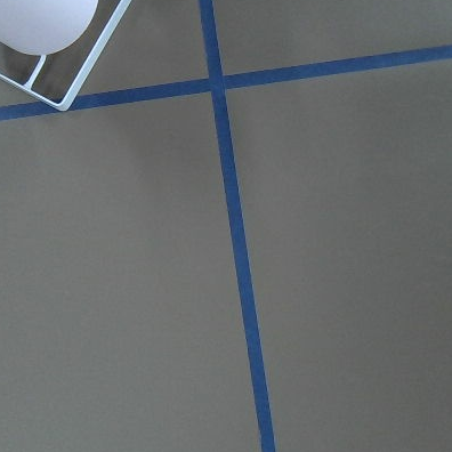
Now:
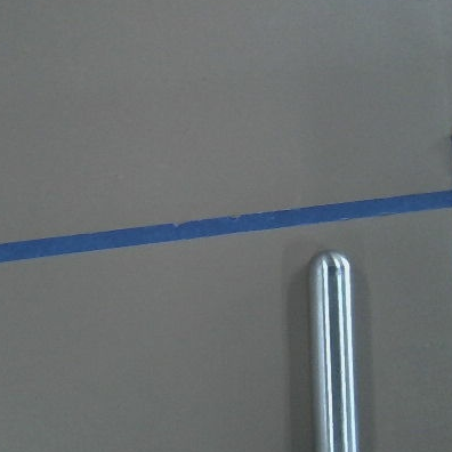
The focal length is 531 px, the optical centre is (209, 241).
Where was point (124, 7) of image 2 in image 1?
out of view
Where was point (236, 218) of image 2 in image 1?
out of view
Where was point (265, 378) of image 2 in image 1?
out of view
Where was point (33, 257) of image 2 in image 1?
[430, 61]
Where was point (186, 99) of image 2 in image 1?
out of view
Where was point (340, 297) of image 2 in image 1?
out of view
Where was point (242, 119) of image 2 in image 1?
out of view
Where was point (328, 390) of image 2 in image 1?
out of view
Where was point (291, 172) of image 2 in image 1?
out of view
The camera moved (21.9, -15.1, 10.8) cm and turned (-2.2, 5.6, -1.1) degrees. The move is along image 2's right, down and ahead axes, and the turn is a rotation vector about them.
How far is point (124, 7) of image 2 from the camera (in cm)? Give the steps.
Match in image 1: out of view, so can't triangulate
Estimated depth ≈ 28.7 cm
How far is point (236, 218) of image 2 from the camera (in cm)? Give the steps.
Match in image 1: out of view, so can't triangulate
Estimated depth ≈ 29.5 cm
